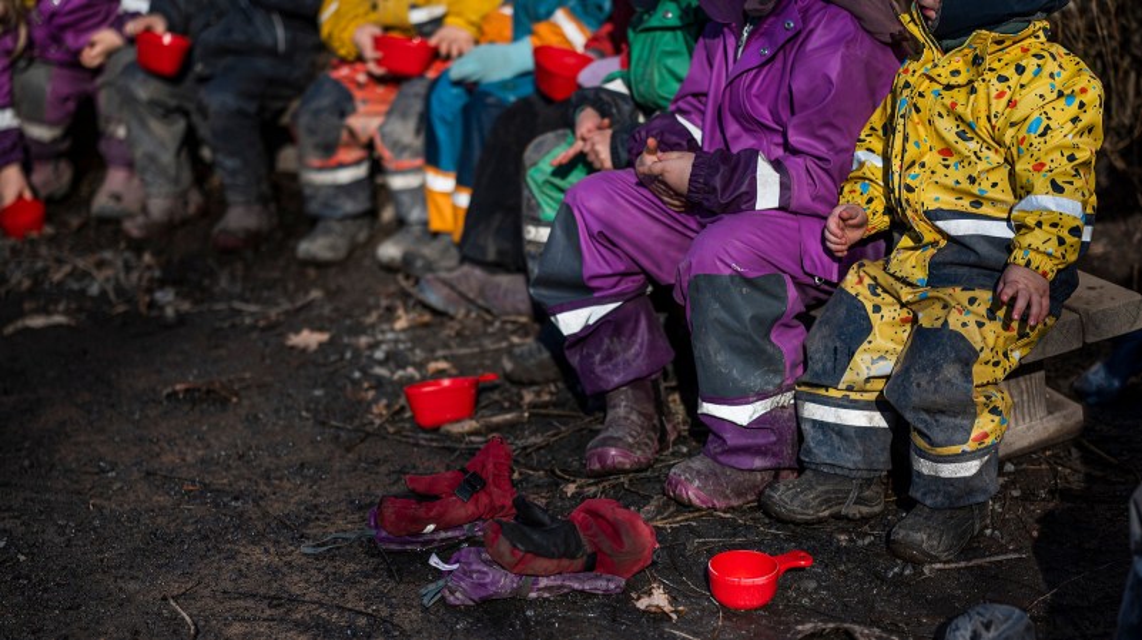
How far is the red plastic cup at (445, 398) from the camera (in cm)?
441.0
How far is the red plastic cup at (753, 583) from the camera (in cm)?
317.8
